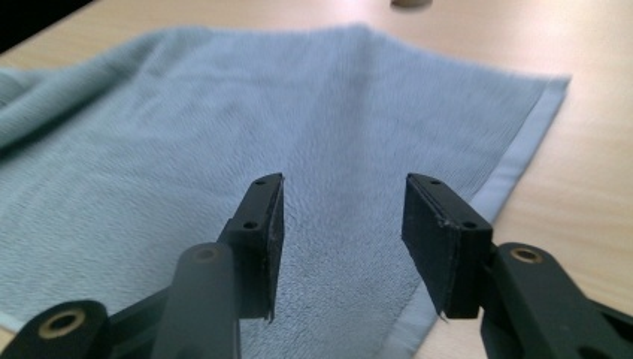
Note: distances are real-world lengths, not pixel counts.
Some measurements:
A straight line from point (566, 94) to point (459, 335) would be 8.2 in long.
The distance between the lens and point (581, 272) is 6.7 in.
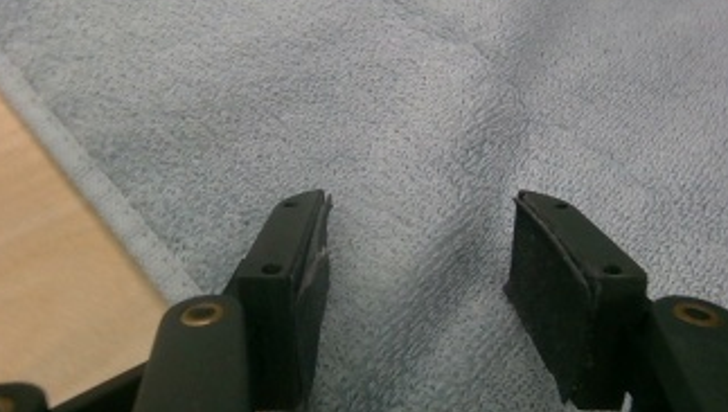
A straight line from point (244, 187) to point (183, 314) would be 1.9 in long.
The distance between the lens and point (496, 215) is 4.7 in.
